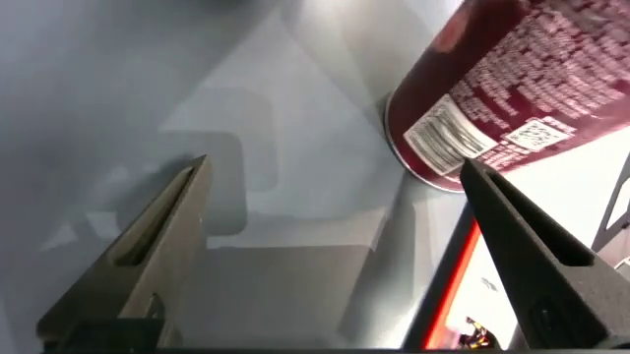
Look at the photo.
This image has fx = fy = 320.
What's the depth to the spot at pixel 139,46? roughly 5.6 inches
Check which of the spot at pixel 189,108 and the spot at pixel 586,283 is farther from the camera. the spot at pixel 189,108
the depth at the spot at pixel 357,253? roughly 5.1 inches
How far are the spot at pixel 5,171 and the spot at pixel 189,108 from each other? roughly 2.7 inches
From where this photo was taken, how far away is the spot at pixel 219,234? roughly 4.8 inches
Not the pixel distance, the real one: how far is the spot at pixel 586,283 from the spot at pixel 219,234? roughly 4.3 inches
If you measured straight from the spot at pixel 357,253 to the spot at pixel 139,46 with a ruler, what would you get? roughly 5.2 inches
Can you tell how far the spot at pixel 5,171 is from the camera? roughly 4.6 inches
